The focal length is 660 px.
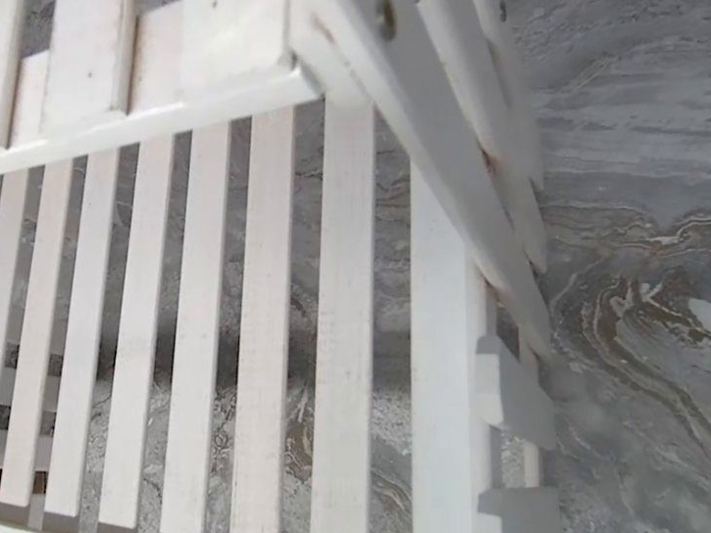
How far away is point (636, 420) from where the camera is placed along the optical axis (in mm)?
336

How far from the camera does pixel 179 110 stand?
10.7 centimetres

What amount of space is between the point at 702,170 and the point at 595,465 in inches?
5.14

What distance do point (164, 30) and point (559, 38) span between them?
31.5cm

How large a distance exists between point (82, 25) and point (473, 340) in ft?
0.500

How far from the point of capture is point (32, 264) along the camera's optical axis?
320 millimetres

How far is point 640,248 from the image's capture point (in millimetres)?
353

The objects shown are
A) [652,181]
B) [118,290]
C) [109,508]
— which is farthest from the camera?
[652,181]

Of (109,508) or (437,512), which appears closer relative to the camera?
(437,512)

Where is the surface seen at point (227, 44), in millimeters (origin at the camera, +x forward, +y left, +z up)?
(101, 20, 32)

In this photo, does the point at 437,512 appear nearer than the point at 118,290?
Yes

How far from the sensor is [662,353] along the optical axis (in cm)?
34.0

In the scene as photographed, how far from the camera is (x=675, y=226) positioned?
1.149 ft

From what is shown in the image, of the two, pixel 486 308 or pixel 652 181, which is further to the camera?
pixel 652 181

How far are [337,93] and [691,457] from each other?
0.274m

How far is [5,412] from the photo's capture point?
12.36 inches

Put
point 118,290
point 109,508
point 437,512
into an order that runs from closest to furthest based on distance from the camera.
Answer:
1. point 437,512
2. point 109,508
3. point 118,290

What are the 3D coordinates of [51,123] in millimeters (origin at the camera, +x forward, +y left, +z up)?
(112, 56, 25)

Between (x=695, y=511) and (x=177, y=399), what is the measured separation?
21.6 cm

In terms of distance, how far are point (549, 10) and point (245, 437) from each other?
273mm

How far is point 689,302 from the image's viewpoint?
342mm

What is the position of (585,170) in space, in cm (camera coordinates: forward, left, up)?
(36.7, -10.2, 4.3)

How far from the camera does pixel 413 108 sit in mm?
118
